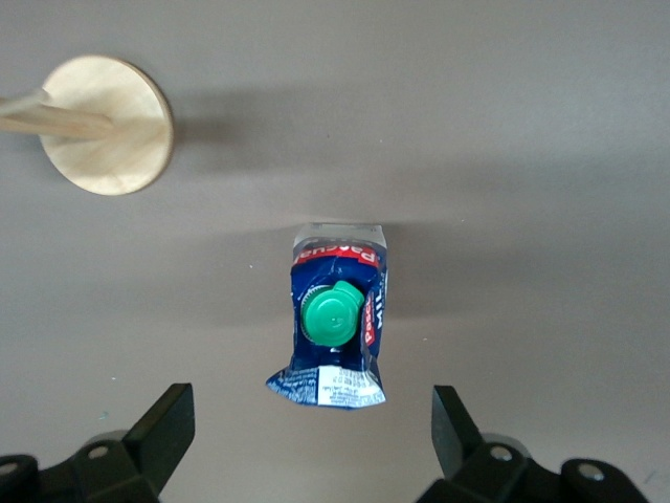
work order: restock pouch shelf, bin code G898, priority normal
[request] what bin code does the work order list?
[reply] the bin code on the work order is G898.
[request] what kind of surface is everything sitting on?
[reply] it's a plain, smooth grey surface with a few tiny specks on it.
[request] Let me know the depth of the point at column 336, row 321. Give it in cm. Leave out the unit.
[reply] 21.2
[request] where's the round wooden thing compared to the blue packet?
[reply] above it and to the left
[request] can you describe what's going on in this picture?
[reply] a blue packet with red and white markings and a green cap lies between and just beyond two black gripper fingers. up in the left corner there's a round, light wooden base with a post sticking out of it. soft shadows fall across the grey background.
